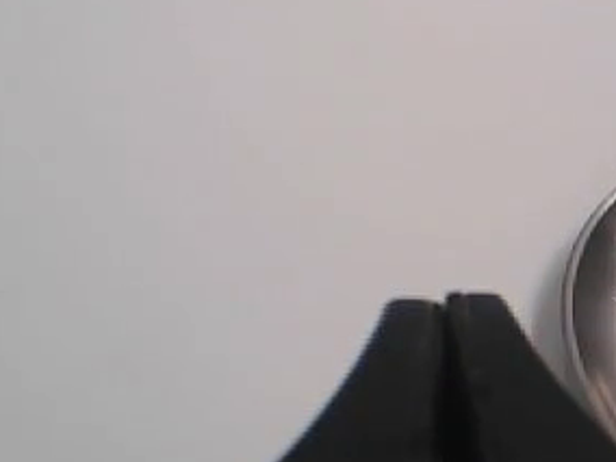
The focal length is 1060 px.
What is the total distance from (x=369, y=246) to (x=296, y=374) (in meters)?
0.072

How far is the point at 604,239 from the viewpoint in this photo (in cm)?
39.8

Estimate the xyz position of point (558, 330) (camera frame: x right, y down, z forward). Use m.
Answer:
(0.090, 0.036, 0.380)

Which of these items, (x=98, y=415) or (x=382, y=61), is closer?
(x=98, y=415)

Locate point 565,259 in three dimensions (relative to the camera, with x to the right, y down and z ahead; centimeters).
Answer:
(9.9, 1.1, 40.8)

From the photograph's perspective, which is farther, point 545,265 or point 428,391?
point 545,265

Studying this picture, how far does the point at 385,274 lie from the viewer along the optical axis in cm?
41.2

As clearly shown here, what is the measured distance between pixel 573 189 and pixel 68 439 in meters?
0.218

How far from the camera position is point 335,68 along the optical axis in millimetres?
542

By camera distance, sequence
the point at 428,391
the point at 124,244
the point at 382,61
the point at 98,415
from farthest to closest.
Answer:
the point at 382,61, the point at 124,244, the point at 98,415, the point at 428,391

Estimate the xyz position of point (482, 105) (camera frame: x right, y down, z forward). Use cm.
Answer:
(8.3, -6.0, 50.0)

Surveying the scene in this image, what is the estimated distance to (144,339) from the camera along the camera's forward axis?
399 mm

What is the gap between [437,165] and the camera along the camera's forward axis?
0.466 m

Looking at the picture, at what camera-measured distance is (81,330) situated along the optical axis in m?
0.407

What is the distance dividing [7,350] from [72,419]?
1.82 inches

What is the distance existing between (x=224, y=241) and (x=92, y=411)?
92 millimetres

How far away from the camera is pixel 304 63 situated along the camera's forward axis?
0.549m

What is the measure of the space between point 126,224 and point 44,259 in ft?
0.113

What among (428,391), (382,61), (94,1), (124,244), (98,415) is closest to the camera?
(428,391)

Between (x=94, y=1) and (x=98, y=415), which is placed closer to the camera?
(x=98, y=415)

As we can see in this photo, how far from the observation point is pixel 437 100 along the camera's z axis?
0.508 m

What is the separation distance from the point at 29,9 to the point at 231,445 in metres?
0.361

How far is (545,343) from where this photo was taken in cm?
37.4
